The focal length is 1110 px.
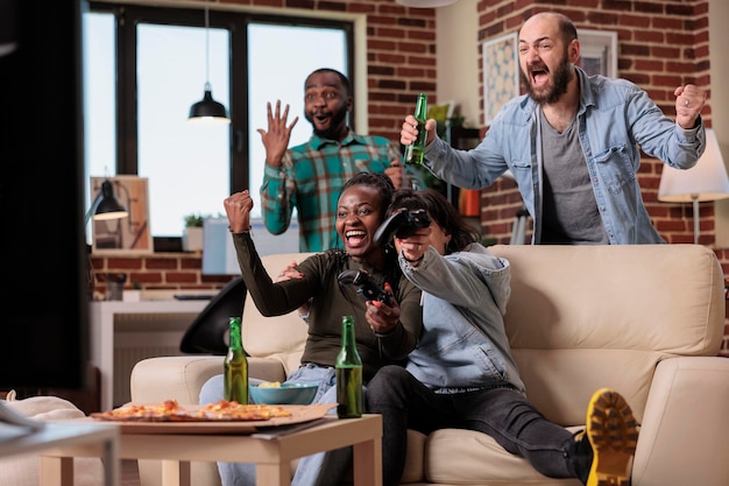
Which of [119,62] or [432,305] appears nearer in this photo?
[432,305]

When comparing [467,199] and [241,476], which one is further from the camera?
[467,199]

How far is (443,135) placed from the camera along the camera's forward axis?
6.04 metres

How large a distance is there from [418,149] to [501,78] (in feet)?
8.59

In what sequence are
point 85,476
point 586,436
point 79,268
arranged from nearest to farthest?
point 79,268
point 586,436
point 85,476

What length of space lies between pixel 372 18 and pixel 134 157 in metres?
1.65

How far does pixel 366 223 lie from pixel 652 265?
2.59 ft

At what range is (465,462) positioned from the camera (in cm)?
253

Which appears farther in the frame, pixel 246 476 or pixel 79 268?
pixel 246 476

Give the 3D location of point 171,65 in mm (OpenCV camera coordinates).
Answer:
(-1131, -1039, 6504)

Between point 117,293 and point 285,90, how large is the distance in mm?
1761

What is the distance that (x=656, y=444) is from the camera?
251 cm

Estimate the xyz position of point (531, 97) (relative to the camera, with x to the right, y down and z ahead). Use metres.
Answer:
(0.50, -0.44, 3.32)

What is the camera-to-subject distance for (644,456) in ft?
8.23

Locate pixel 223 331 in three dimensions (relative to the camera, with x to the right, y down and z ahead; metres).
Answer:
(-0.60, 0.37, 4.69)

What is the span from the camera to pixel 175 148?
6.48 meters

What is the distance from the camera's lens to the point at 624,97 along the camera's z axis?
3.28 m

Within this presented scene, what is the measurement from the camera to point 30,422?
1.30 meters

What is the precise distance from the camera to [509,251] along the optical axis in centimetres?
311

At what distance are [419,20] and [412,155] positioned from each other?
371 centimetres

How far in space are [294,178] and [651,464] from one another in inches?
70.2

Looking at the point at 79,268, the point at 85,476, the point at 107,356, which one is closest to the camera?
the point at 79,268

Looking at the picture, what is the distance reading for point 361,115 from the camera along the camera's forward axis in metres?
6.67
